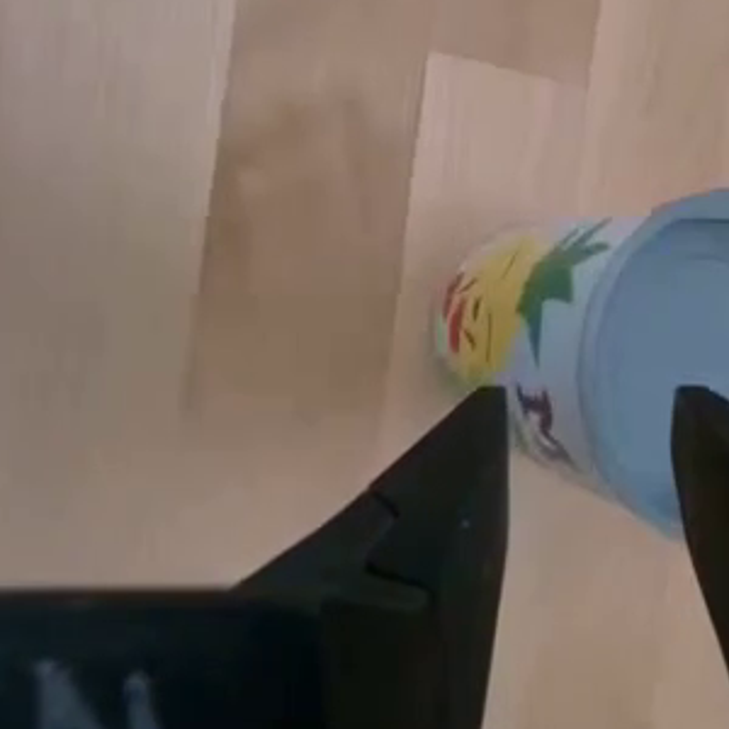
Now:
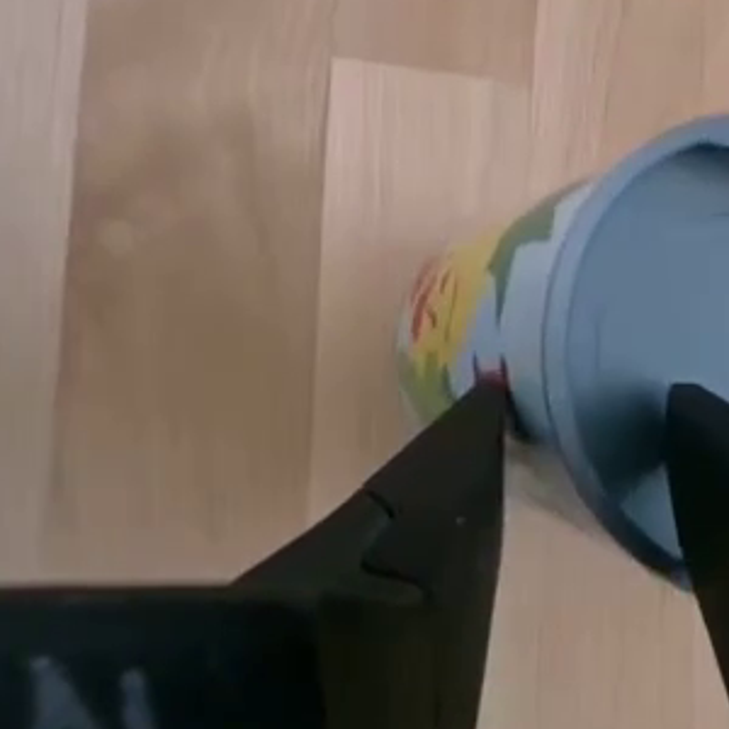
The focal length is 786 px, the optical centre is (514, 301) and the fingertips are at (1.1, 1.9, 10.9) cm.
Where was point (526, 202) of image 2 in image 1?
[564, 213]
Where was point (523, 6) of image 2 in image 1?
[586, 17]
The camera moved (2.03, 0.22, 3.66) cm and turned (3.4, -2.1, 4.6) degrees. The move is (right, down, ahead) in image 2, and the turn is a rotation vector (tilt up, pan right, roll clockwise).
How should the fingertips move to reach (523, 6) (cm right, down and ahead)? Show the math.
In image 1: (586, 17)
Lens distortion: small
Corrected for the turn = (586, 17) rotated by (-3.4, 2.1, -4.6) degrees = (593, 62)
Parallax in x = 593 - 523 = 70 px
Pixels from centre = 593 - 514 = 79 px
Depth = (focal length * move right - pixels from centre * move ahead) / parallax = (786 * 2.03 - 79 * 3.66) / 70 = (1595.58 - 289.14) / 70 = 1306.44 / 70 = 18.7 cm
Right of the camera = (x - centre x) * depth / focal length = (523 - 514) * 18.7 / 786 = 0.2 cm
Down from the camera = (y - centre y) * depth / focal length = (6 - 301) * 18.7 / 786 = -7.0 cm
Offset = (right, down, depth) - fingertips = (0.2, -7.0, 18.7) - (1.1, 1.9, 10.9) = (-0.9, -8.9, 7.8) cm
Would the fingertips close on that exact spot? no
